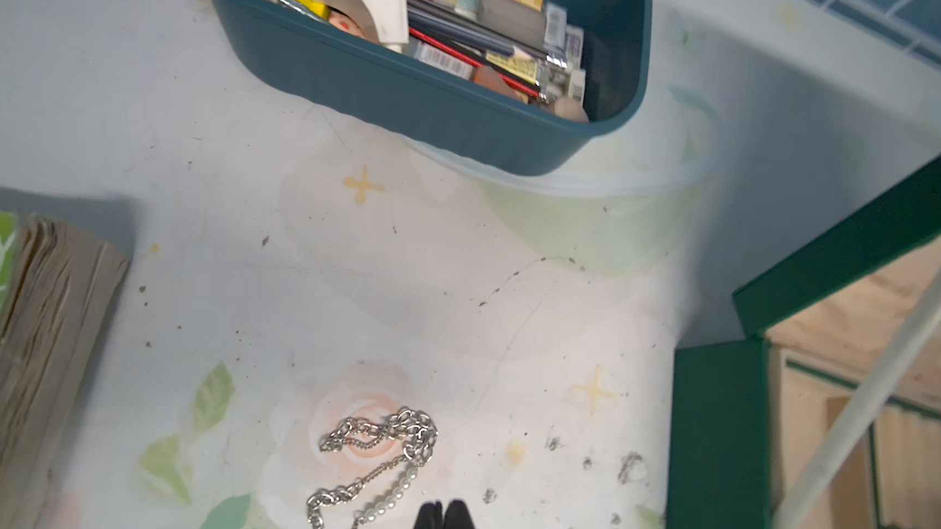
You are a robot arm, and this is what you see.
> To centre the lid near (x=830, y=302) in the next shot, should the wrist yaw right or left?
Right.
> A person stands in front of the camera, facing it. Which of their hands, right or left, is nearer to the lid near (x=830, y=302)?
Left.
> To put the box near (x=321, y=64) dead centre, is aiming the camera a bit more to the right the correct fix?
No.
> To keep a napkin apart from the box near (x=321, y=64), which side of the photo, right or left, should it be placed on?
Right.
